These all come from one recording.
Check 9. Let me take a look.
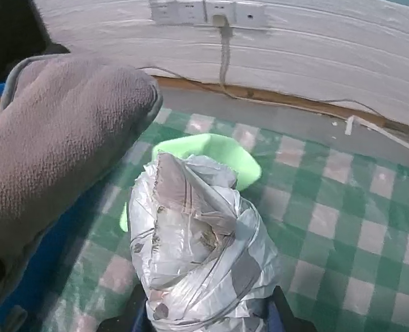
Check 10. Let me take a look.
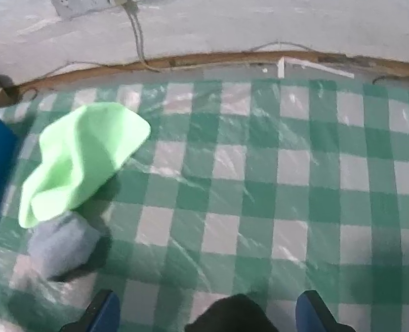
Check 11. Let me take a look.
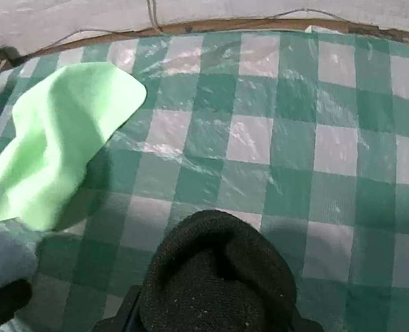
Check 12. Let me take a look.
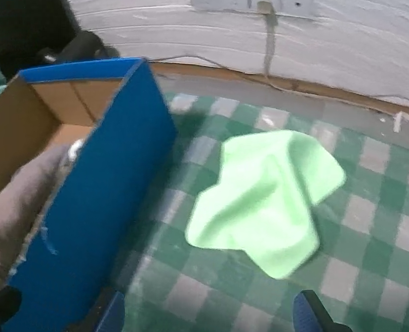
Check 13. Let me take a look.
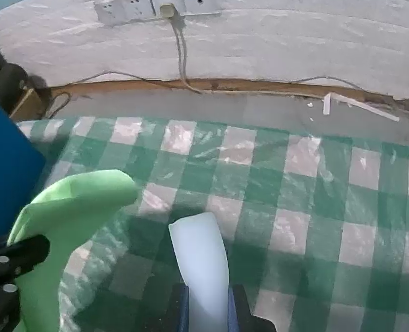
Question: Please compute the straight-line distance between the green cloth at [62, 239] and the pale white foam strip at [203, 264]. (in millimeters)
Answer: 109

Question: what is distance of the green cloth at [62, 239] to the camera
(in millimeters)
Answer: 174

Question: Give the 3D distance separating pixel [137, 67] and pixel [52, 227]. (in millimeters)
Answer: 826

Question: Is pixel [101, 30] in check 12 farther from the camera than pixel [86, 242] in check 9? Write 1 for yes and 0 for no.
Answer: 1

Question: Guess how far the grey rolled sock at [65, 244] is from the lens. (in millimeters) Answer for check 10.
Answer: 226

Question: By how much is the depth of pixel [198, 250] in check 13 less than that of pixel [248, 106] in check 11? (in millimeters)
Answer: 100

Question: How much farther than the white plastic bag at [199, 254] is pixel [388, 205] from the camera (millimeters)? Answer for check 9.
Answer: 210

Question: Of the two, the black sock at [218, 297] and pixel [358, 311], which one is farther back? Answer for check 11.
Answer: pixel [358, 311]

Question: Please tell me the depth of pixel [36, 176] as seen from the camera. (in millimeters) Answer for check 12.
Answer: 294

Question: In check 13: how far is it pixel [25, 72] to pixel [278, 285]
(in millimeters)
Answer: 1081

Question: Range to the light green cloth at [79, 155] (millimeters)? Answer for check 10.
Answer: 262

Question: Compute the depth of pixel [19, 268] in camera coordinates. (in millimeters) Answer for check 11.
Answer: 141

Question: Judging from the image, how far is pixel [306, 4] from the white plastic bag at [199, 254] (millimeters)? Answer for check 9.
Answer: 763

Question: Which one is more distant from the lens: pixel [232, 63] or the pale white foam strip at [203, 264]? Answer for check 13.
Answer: pixel [232, 63]

